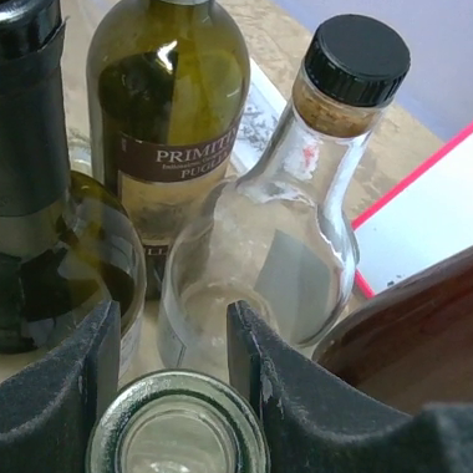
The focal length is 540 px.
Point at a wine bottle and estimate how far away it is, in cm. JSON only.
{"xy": [168, 66], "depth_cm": 21.3}
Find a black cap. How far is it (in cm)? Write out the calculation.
Position in the image: (355, 61)
Edges: (313, 39), (401, 82)
Size in pixels = sqrt((401 - 313)^2 + (82 - 39)^2) = 98 px
Real size: about 2.7 cm
Distance from the camera = focal length * real size / size in pixels = 540 * 2.7 / 98 = 14.9 cm
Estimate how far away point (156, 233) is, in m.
0.29
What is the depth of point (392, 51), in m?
0.15
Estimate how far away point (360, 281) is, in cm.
38.6
